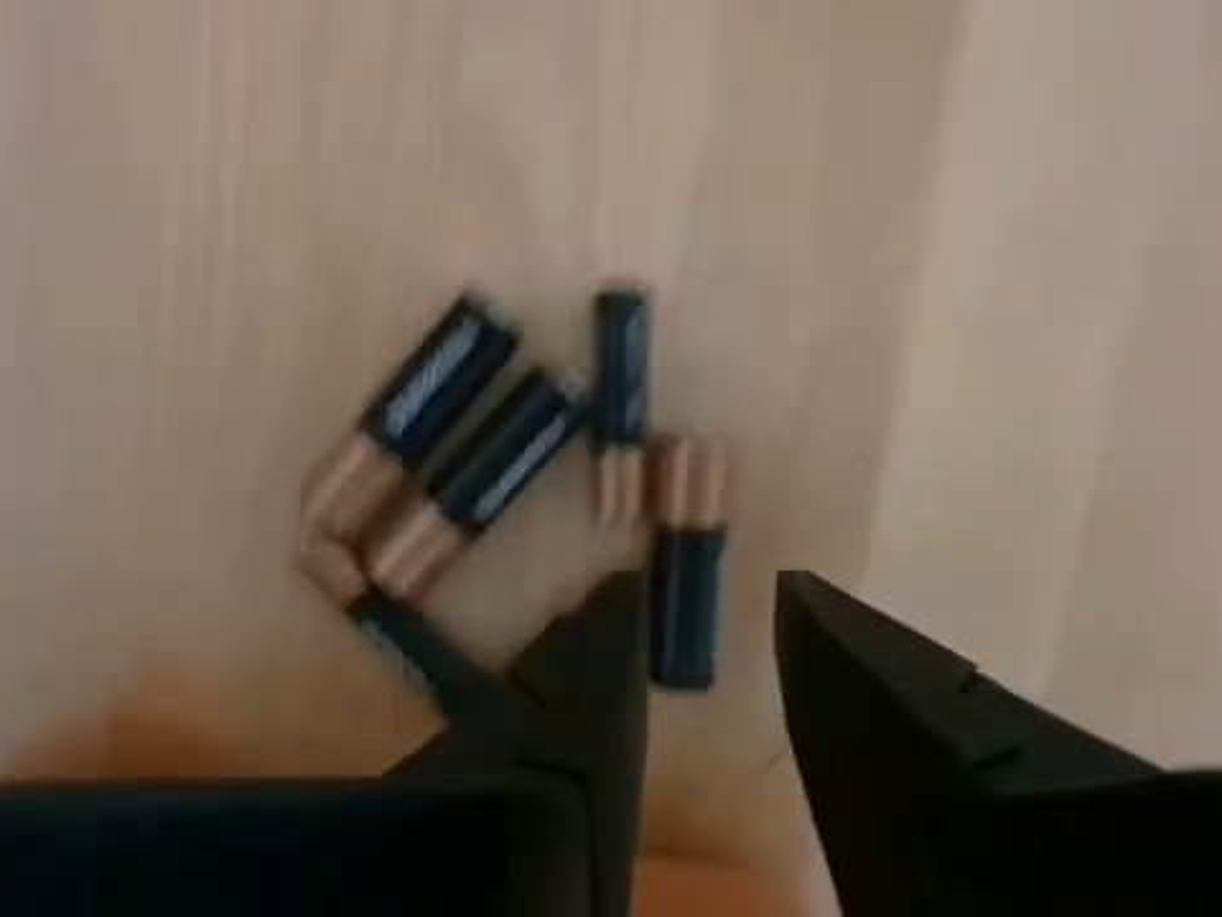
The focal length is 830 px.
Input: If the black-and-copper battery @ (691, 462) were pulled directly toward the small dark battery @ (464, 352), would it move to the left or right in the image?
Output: left
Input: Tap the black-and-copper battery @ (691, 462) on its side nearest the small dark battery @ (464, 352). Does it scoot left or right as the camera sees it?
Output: right
